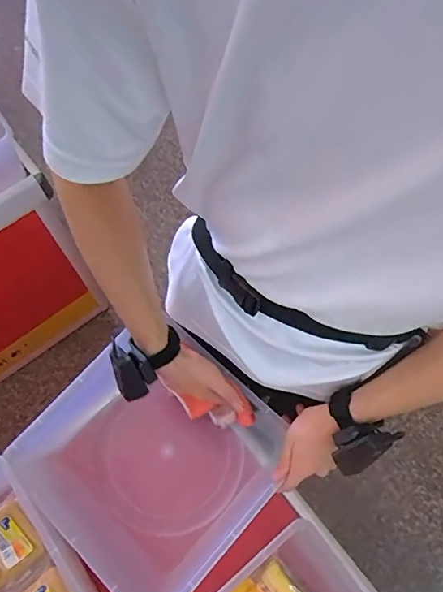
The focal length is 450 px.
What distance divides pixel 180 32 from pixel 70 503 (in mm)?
664

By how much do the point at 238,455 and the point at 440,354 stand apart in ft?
1.252

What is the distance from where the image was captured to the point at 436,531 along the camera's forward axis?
1.301m

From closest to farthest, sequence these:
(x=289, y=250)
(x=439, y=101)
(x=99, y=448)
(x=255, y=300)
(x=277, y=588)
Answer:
(x=439, y=101)
(x=289, y=250)
(x=255, y=300)
(x=277, y=588)
(x=99, y=448)

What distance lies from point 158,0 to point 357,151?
129 millimetres

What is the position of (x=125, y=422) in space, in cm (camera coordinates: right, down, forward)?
(-15.7, 20.6, 73.0)

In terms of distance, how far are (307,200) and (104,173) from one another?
154 mm

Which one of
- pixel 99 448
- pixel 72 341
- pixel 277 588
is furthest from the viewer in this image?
pixel 72 341

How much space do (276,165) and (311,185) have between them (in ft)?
0.086

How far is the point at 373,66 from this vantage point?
21.2 centimetres

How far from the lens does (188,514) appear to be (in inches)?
27.13

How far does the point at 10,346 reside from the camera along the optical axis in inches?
53.40

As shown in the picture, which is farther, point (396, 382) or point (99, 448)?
point (99, 448)

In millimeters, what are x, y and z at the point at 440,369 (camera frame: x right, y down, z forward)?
(211, 70, 438)

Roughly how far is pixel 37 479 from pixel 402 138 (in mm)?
675

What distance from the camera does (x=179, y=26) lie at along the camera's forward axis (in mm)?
234

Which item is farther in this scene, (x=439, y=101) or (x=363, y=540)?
(x=363, y=540)

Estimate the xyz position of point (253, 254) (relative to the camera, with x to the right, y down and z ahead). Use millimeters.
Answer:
(28, -36, 400)

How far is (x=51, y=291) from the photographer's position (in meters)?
1.285

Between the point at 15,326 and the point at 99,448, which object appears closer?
the point at 99,448

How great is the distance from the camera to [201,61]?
24.7 centimetres

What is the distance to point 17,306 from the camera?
1233 millimetres

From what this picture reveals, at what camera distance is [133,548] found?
0.664 m
